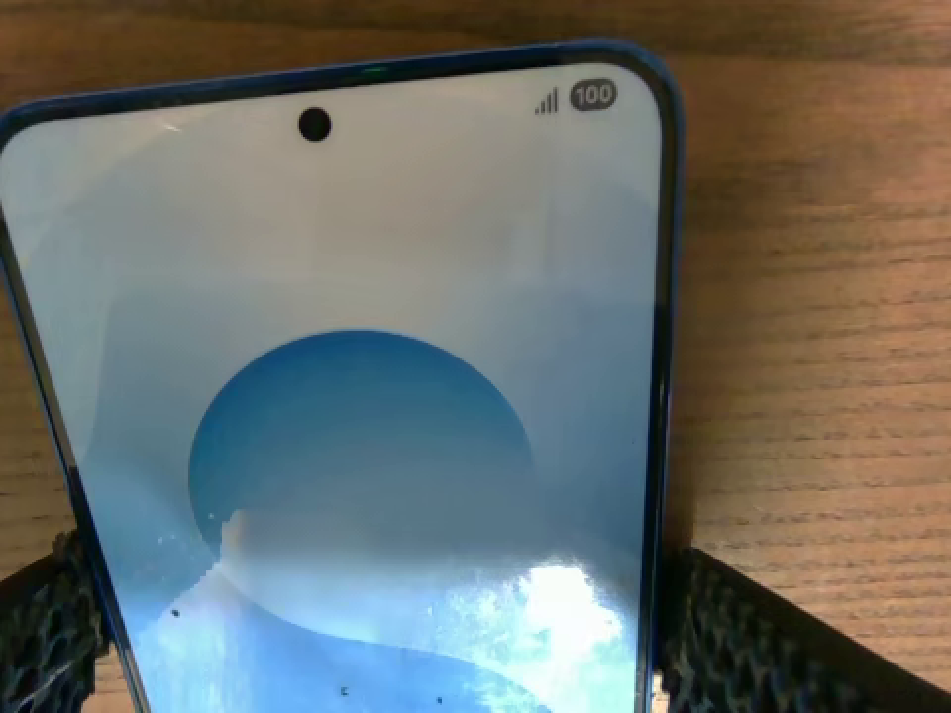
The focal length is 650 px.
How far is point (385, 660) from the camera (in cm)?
8.9
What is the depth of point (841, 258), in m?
0.080
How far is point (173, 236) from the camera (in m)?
0.071
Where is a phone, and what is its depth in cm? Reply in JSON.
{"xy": [337, 256], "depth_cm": 7.2}
